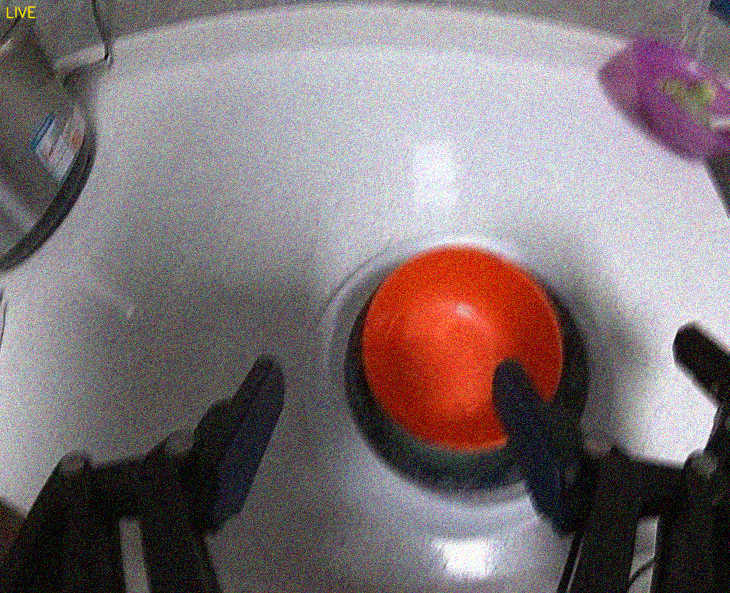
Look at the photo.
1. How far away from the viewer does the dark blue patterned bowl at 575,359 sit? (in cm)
21 centimeters
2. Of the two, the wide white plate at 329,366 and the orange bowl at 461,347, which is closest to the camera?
the orange bowl
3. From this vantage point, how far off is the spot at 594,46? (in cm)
38 centimeters
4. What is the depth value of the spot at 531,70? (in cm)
41 centimeters
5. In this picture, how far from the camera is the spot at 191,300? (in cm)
30 centimeters
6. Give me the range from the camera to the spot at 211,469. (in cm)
7 centimeters
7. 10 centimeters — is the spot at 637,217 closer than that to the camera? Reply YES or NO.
NO
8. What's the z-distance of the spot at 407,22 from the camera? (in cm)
39 centimeters
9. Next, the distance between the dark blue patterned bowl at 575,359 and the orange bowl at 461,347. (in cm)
7 centimeters
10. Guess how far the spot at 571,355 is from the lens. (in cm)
21 centimeters
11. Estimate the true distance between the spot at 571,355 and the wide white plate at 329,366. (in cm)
16 centimeters
